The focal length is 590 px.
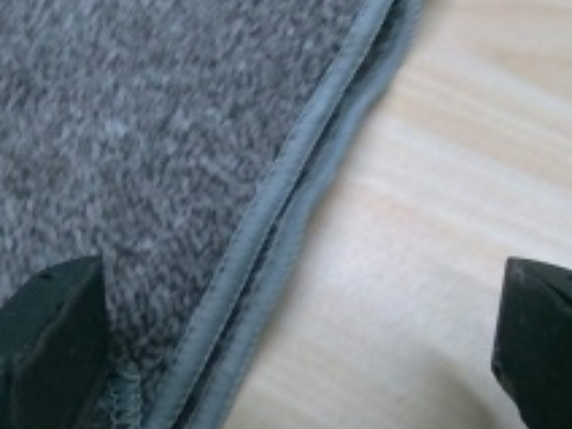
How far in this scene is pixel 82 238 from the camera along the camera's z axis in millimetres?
108

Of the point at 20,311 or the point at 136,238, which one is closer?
the point at 20,311

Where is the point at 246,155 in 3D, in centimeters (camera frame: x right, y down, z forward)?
(-0.9, -1.3, 13.1)

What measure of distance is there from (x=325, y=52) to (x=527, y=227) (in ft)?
0.204

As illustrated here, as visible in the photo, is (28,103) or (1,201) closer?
(1,201)

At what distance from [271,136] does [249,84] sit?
16 millimetres

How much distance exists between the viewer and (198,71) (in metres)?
0.142

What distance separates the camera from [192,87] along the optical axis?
0.140m

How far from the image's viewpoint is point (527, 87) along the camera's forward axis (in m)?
0.152

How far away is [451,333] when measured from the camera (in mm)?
117

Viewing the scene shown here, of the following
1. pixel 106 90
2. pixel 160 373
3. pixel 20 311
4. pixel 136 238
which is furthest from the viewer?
pixel 106 90

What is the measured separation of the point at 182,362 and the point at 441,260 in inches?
2.29

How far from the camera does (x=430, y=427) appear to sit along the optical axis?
4.20 inches

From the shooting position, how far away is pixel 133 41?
0.147 meters

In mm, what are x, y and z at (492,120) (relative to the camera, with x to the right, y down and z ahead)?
(49, -22, 146)

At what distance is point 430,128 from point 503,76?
2.6 centimetres

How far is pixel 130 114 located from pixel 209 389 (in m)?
0.066

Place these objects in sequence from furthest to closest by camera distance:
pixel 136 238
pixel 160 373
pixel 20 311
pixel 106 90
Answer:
pixel 106 90
pixel 136 238
pixel 160 373
pixel 20 311

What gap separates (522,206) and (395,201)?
28mm

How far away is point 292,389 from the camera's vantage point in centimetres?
10.9

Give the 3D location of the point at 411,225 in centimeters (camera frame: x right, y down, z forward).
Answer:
(2.7, 0.3, 12.9)

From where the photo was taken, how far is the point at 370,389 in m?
0.110
